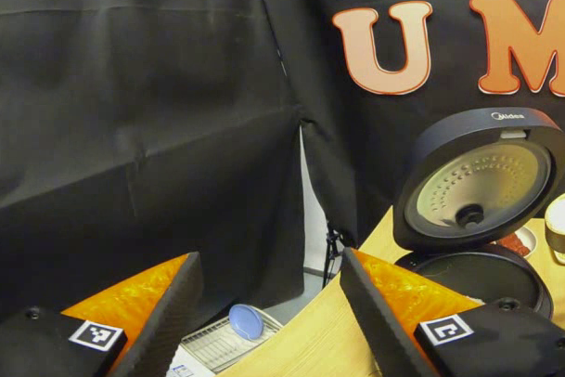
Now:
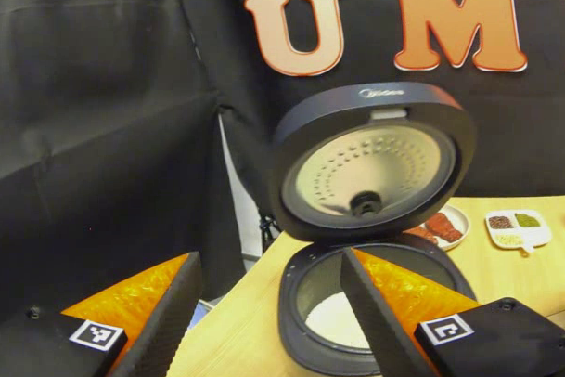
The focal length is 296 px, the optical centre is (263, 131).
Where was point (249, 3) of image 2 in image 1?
[337, 19]
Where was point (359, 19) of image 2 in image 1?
[445, 42]
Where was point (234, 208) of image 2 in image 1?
[303, 220]
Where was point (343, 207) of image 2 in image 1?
[450, 219]
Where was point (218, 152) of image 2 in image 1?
[296, 164]
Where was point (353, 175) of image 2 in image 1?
[464, 189]
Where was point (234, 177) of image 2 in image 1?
[308, 189]
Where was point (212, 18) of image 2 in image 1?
[296, 32]
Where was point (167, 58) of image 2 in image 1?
[256, 69]
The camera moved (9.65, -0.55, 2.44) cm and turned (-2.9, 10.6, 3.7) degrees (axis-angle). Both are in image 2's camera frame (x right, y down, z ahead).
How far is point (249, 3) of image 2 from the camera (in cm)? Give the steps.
In image 1: (337, 19)
Lens distortion: too large to triangulate
Estimated depth ≈ 88.8 cm
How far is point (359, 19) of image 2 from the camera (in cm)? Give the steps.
In image 1: (445, 42)
Lens distortion: too large to triangulate
Estimated depth ≈ 71.0 cm
